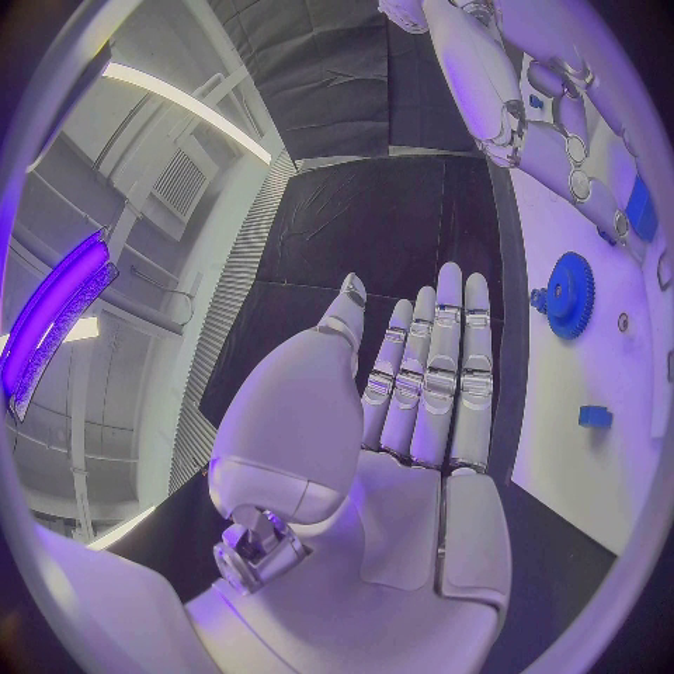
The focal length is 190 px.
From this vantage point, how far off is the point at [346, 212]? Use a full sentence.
The point at [346, 212] has a depth from the camera of 94.2 cm.
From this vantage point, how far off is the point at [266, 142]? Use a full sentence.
The point at [266, 142] has a depth from the camera of 163.8 cm.
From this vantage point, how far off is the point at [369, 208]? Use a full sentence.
The point at [369, 208] has a depth from the camera of 89.0 cm.
